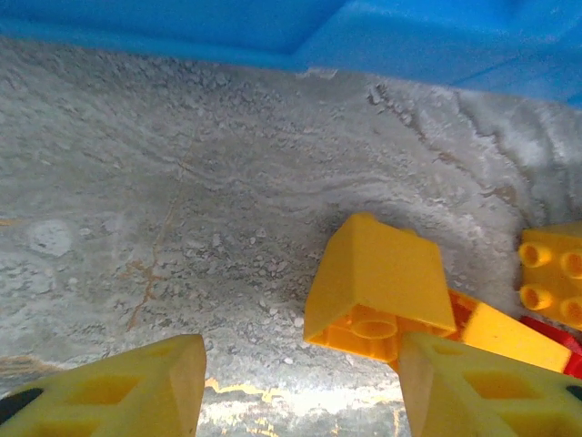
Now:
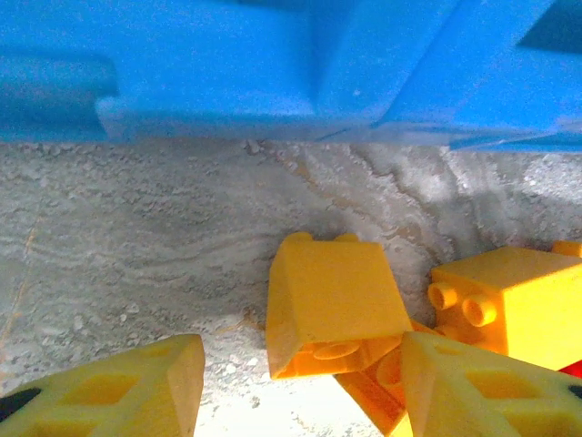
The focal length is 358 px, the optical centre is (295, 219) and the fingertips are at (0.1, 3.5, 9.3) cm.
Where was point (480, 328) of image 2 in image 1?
[577, 280]
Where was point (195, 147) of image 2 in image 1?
[325, 92]
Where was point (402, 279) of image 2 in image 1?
[494, 236]
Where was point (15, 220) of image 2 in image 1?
[176, 143]
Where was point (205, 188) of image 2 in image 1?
[331, 131]
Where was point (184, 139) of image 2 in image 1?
[319, 83]
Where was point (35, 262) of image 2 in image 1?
[187, 181]
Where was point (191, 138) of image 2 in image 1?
[329, 81]
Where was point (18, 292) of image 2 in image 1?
[172, 206]
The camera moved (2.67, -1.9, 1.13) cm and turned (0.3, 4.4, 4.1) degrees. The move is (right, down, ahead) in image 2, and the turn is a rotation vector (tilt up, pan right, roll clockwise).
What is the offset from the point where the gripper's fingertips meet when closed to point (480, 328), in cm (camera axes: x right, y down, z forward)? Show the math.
In image 1: (577, 280)
Lens distortion: small
Corrected for the turn = (577, 280) rotated by (-0.3, -4.4, -4.1) degrees = (539, 260)
Shift in y = 260 − 328 = -68 px
Pixels from centre = 260 − 219 = 41 px
Depth = (focal length × move down − pixels from centre × move ahead) / shift = (358 × (-1.9) − 41 × 1.13) / (-68) = (-680.2 − 46.33) / (-68) = -726.53 / (-68) = 10.7 cm
Right of the camera = (x − centre x) × depth / focal length = (480 − 295) × 10.7 / 358 = 5.5 cm
Down from the camera = (y − centre y) × depth / focal length = (328 − 219) × 10.7 / 358 = 3.3 cm
Offset = (right, down, depth) − fingertips = (5.5, 3.3, 10.7) − (0.1, 3.5, 9.3) = (5.4, -0.2, 1.4) cm
Would closing now pinch that exact spot? no
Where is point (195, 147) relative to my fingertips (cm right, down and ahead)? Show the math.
In image 1: (325, 92)
Lens distortion: small
Corrected for the turn = (325, 92) rotated by (-0.3, -4.4, -4.1) degrees = (288, 94)
Shift in x = 288 − 195 = 93 px
Pixels from centre = 288 − 295 = -7 px
Depth = (focal length × move right − pixels from centre × move ahead) / shift = (358 × 2.67 − (-7) × 1.13) / 93 = (955.86 − (-7.91)) / 93 = 963.77 / 93 = 10.4 cm
Right of the camera = (x − centre x) × depth / focal length = (195 − 295) × 10.4 / 358 = -2.9 cm
Down from the camera = (y − centre y) × depth / focal length = (147 − 219) × 10.4 / 358 = -2.1 cm
Offset = (right, down, depth) − fingertips = (-2.9, -2.1, 10.4) − (0.1, 3.5, 9.3) = (-3.0, -5.6, 1.1) cm
Would closing now pinch that exact spot? no
